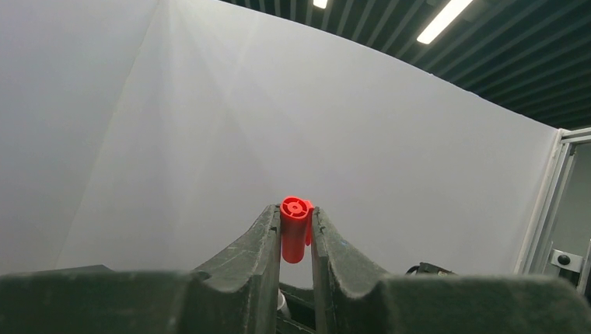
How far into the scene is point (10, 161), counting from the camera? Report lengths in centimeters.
56.3 cm.

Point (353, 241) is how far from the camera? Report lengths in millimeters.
762 mm.

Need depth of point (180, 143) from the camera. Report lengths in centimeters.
77.4 cm.

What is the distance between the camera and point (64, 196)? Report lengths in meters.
0.712 m.

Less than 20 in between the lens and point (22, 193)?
No.

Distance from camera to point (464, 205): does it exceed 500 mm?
Yes.

